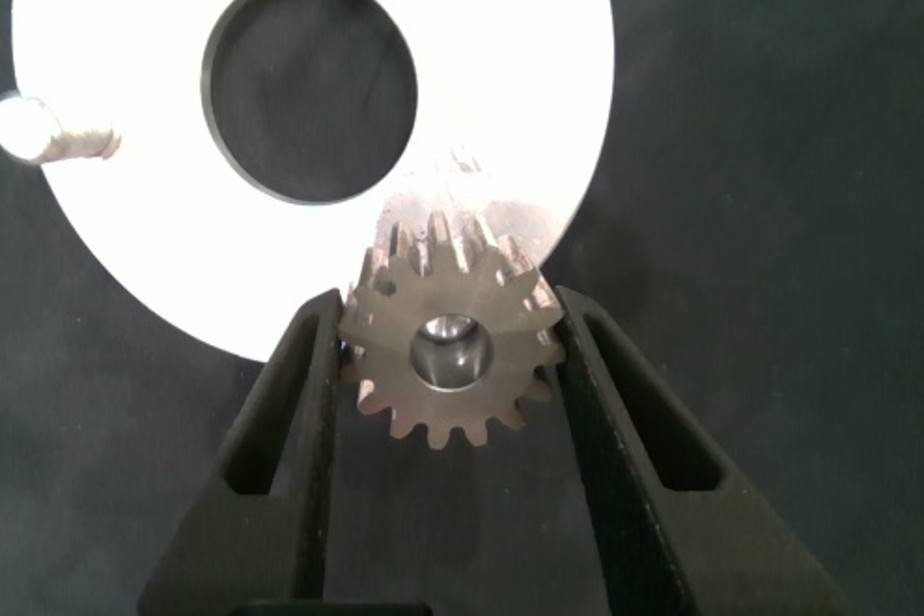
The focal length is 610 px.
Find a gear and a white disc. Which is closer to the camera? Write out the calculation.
Gear: at (452, 310), depth ≈ 10.5 cm
White disc: at (221, 252), depth ≈ 15.7 cm
Compare the depths: 10.5 < 15.7
Closer to the camera: gear
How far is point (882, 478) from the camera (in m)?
0.17
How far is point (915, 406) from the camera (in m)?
0.17
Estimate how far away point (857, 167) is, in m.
0.14
